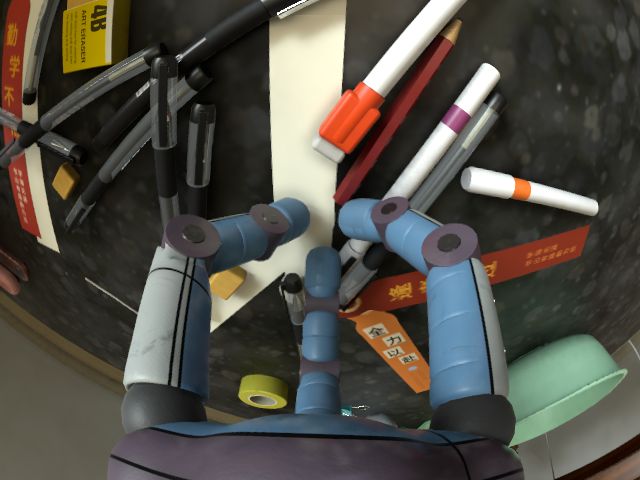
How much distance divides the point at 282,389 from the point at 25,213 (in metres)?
0.277

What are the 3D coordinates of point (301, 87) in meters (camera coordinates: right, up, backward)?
(-0.007, 0.061, -0.104)

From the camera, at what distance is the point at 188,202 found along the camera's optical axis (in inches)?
5.04

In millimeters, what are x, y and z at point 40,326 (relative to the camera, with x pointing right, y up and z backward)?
(-1801, -557, -1155)

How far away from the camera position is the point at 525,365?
0.212m

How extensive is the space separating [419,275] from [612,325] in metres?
0.341

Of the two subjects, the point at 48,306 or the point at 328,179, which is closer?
the point at 328,179

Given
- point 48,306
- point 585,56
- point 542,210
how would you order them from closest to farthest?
point 585,56 < point 542,210 < point 48,306

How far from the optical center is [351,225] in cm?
11.9

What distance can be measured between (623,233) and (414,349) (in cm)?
20.9

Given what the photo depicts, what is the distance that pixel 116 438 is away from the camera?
3.828 ft

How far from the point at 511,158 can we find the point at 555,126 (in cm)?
3.3

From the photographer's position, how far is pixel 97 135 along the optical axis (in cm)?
10.5

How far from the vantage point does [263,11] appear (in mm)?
78

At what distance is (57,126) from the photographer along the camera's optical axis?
10.6 cm

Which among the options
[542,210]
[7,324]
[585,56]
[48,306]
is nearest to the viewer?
[585,56]

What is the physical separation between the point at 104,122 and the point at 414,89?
148 mm

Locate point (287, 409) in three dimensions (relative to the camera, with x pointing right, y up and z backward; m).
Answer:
(-0.039, -0.205, -0.304)

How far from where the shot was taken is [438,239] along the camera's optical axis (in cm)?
8.1

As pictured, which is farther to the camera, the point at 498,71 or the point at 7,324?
the point at 7,324

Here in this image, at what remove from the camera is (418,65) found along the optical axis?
93 mm

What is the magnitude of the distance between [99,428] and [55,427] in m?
0.315

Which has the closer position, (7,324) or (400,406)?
(400,406)
